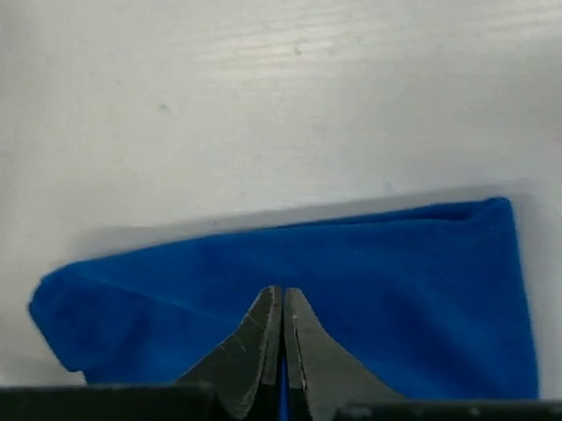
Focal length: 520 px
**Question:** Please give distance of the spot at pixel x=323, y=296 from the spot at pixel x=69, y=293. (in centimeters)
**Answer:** 15.7 centimeters

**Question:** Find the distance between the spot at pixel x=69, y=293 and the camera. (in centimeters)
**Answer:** 30.8 centimeters

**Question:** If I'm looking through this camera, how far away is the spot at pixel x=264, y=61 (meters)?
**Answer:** 0.253 meters

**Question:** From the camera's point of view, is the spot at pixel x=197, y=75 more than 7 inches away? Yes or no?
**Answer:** Yes

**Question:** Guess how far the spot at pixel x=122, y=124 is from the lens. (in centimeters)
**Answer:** 30.4 centimeters

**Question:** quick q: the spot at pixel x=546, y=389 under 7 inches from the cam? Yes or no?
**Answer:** No

